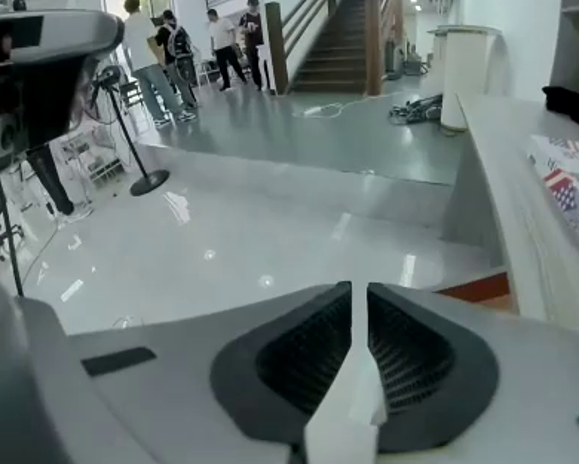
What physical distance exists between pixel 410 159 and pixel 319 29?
3.762 meters

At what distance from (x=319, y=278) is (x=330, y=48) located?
3.653 meters

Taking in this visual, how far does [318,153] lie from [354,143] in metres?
0.265

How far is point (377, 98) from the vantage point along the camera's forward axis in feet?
6.978

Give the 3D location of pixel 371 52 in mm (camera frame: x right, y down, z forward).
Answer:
(843, -2044, 1916)

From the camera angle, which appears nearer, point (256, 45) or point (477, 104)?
point (477, 104)

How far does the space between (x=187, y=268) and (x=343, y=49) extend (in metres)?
3.568

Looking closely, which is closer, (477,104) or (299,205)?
(477,104)

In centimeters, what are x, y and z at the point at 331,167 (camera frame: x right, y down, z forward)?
(22.5, -35.4, 118.9)

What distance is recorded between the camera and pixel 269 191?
155.3cm

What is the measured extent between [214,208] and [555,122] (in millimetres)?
1839

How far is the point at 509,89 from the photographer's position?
0.800 meters

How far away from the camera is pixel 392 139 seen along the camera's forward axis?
1.310m

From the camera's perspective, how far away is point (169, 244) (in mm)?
1468

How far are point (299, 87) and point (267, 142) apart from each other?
6.185ft

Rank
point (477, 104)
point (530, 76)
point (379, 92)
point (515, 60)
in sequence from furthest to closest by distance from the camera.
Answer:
point (379, 92)
point (515, 60)
point (530, 76)
point (477, 104)

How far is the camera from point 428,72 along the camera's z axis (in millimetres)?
3373

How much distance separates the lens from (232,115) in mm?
2439

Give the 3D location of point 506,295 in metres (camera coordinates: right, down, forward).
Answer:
(0.280, 0.107, 0.216)

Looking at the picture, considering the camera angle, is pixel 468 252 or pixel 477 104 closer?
pixel 477 104

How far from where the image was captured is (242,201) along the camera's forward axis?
1635 mm

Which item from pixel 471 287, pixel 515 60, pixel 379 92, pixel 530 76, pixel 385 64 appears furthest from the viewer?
pixel 385 64

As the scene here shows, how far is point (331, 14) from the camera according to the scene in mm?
3068
